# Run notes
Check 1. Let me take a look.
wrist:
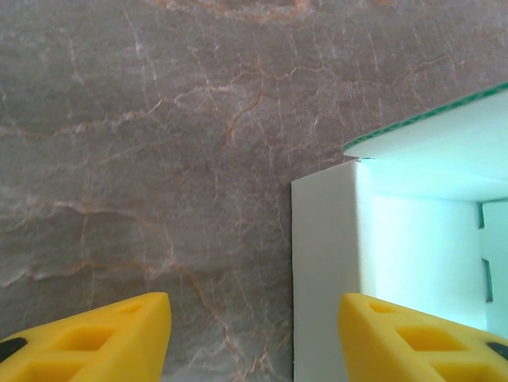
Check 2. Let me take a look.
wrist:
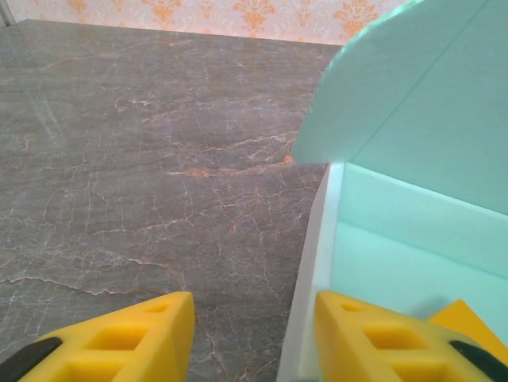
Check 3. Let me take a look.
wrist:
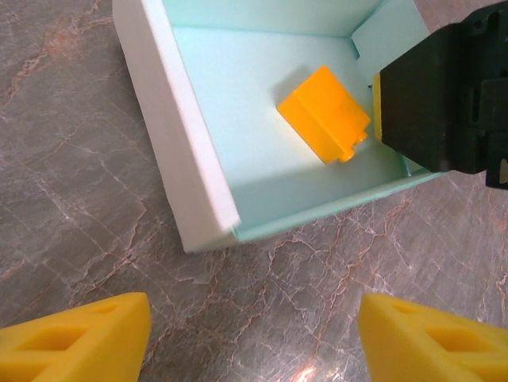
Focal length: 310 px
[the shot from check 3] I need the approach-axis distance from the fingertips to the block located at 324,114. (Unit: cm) 8.1 cm in the pointing direction.
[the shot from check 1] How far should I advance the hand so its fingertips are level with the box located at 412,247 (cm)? 7.1 cm.
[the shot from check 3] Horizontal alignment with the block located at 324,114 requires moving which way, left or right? From what I can see, right.
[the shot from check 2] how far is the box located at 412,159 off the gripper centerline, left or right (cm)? 7.0 cm to the right to line up with the box located at 412,159.
